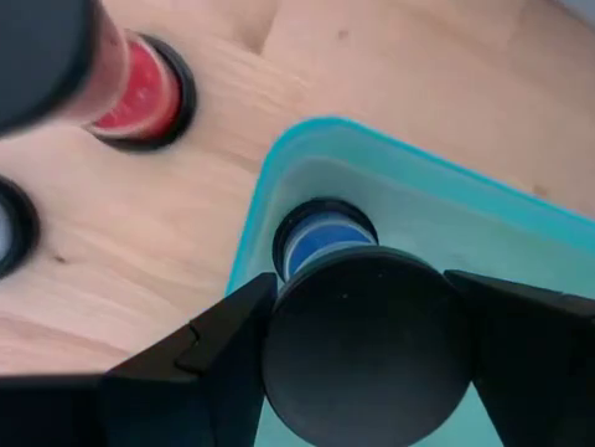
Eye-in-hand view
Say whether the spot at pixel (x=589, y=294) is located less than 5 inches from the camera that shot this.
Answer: No.
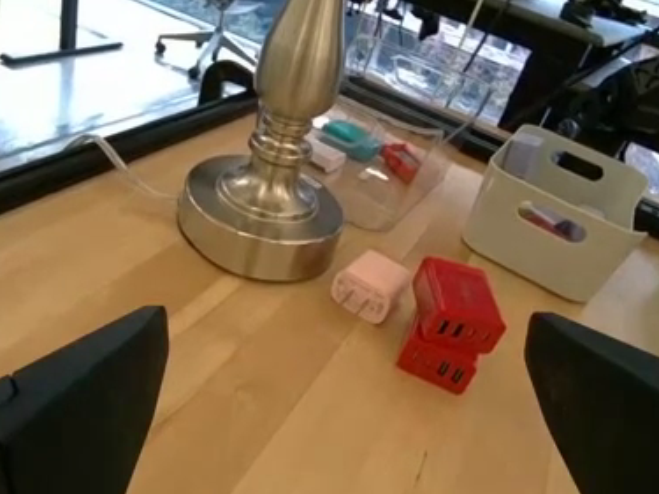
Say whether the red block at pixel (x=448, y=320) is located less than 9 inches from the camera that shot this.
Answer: No.
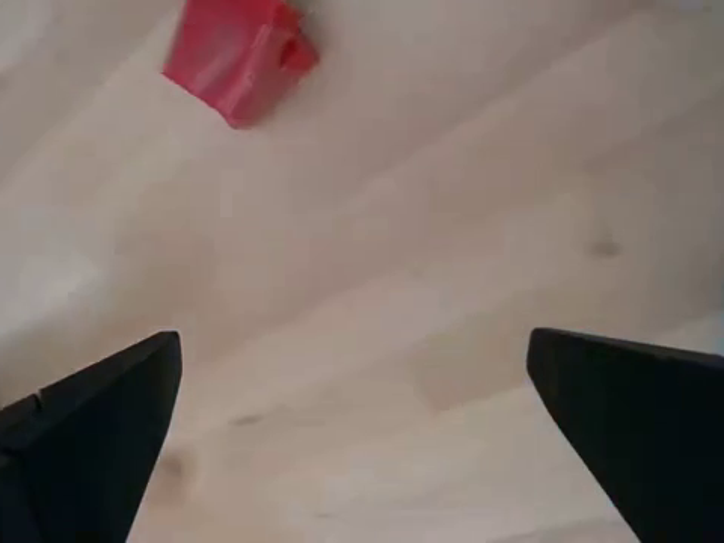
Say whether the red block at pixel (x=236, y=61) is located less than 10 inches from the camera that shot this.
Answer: Yes.
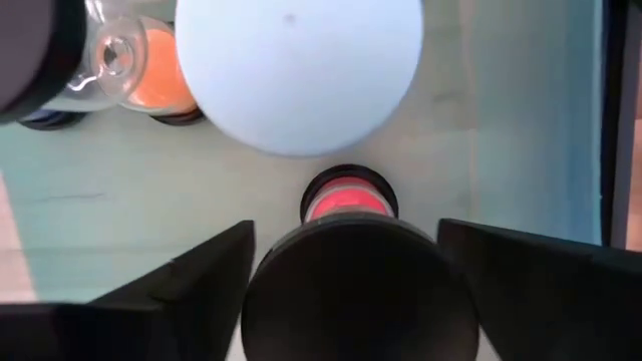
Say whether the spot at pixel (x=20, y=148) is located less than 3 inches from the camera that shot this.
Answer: No.
